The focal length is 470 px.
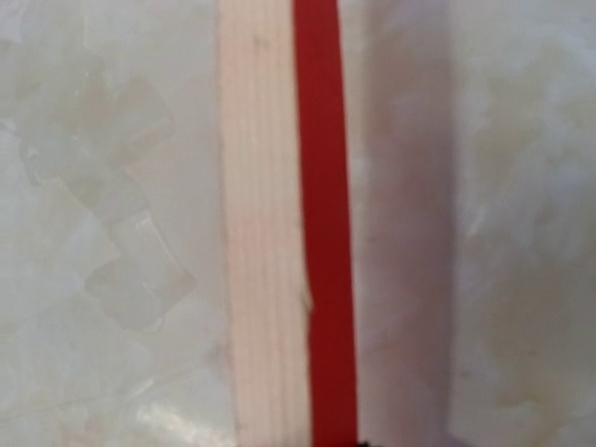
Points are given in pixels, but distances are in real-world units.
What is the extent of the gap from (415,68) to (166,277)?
0.10 meters

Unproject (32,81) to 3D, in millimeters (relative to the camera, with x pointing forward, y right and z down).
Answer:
(209, -127, -70)

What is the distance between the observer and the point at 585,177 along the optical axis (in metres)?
0.10

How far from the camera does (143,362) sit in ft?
0.52

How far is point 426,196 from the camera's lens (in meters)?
0.12

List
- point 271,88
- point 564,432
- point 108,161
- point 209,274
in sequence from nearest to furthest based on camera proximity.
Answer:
point 271,88 → point 564,432 → point 209,274 → point 108,161

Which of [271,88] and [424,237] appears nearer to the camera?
[271,88]

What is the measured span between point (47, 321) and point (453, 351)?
162 mm

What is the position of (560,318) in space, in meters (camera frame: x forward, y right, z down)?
(0.102, 0.063, 0.022)

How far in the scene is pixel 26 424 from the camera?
191 millimetres

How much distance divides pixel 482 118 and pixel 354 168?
0.04m

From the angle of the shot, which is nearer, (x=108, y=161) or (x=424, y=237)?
(x=424, y=237)

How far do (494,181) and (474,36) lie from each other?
1.55 inches

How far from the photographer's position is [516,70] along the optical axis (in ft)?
0.36

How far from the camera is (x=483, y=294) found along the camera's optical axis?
11.1cm

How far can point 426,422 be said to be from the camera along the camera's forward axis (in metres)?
0.11

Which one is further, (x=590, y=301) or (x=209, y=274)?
(x=209, y=274)

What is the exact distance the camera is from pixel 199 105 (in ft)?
0.51

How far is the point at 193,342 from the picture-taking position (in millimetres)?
150

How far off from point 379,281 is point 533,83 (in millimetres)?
65

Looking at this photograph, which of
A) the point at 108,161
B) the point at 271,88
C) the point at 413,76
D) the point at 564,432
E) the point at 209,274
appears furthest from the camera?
the point at 108,161

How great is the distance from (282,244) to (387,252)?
2.26 inches

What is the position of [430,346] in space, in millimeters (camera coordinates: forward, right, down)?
(116, 35, 31)
